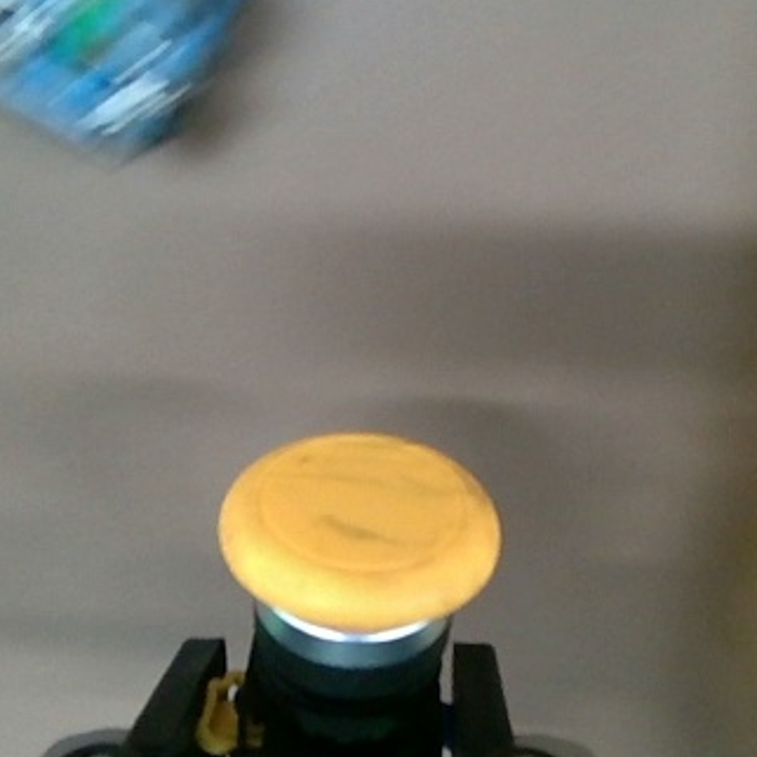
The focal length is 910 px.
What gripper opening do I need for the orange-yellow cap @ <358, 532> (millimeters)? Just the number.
37
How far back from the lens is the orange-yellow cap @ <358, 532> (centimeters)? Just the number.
11.9
